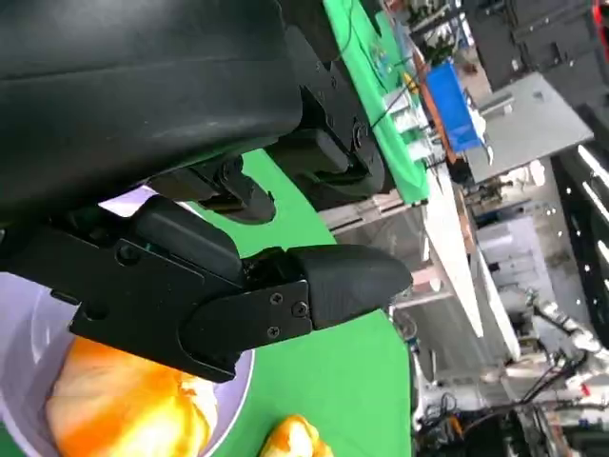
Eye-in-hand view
Q1. Roughly how much farther back than the bread at (125, 410) is pixel (363, 76) (inches)? Answer absent if you can't see it.
A1. Roughly 26.4 inches farther from the camera.

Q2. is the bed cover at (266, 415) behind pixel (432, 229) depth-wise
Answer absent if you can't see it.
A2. absent

Q3. What is the depth value of pixel (281, 370) (inches)?
A3. The camera is 15.3 inches from pixel (281, 370).

Q4. Camera distance of pixel (526, 84) (inches)?
A4. It's 58.6 inches away.

Q5. Can you see the plate?
A5. Yes

